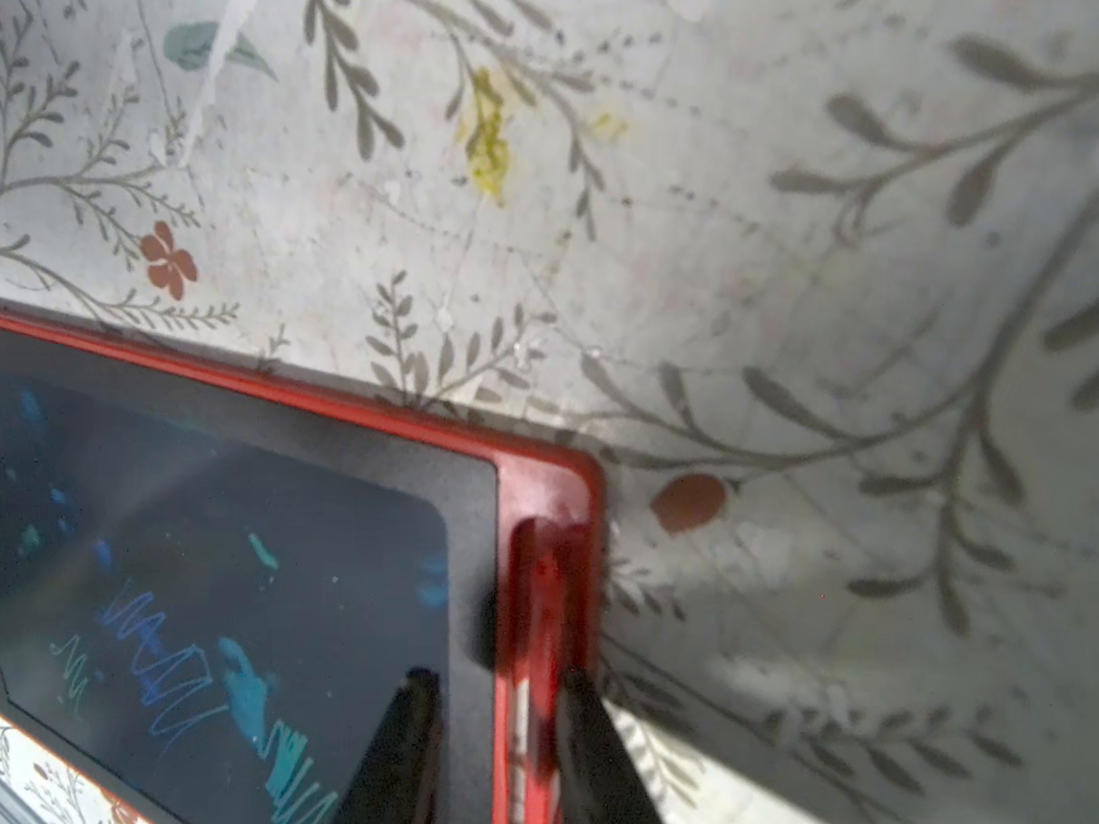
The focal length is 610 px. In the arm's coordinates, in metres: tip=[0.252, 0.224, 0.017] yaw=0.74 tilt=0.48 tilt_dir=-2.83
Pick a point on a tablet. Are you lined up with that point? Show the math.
Tablet: pixel (210, 541)
Spot straight below the gripper: (516, 685)
Gap right in the picture ≈ -0.070 m
Gap up in the picture ≈ 0.005 m
Picture right, in the arm's axes = (cos(yaw), sin(yaw)) = (cos(0.74), sin(0.74)) = (0.738, 0.674)
Picture up, in the arm's axes = (-sin(yaw), cos(yaw)) = (-0.674, 0.738)
Move = gap right * picture right + gap up * picture up = -0.070 * (0.738, 0.674) + 0.005 * (-0.674, 0.738) = (-0.055, -0.043) m
Target = tip + move = (0.252, 0.224) + (-0.055, -0.043) = (0.197, 0.181) m
Length of the move = sqrt((-0.055)^2 + (-0.043)^2) = 0.070 m
Lined up (within 0.02 m)? 0.070 >= 0.02, so no
